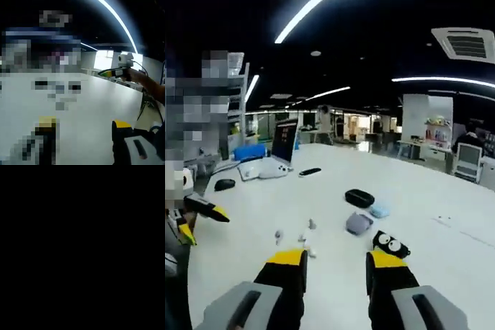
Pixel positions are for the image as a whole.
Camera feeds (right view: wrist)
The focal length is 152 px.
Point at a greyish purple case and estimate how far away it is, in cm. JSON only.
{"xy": [357, 222], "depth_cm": 31.2}
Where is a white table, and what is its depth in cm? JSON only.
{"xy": [452, 249], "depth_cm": 23.6}
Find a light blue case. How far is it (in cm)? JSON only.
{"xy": [379, 211], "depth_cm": 37.2}
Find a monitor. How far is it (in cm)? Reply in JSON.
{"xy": [285, 141], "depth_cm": 75.6}
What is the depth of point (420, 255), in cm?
24.0
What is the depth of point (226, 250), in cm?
21.9
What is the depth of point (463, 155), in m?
1.743
